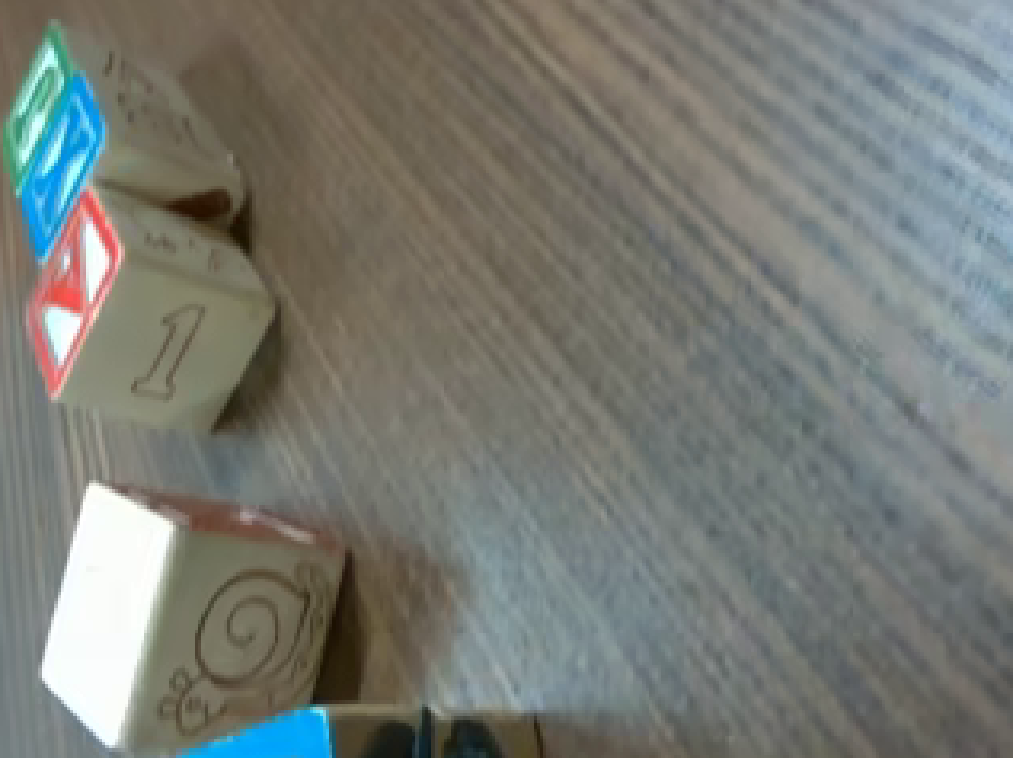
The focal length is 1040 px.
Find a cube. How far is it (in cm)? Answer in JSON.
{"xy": [199, 580], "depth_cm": 13.4}
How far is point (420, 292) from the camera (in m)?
0.153
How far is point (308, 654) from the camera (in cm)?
14.8
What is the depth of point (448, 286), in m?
0.149
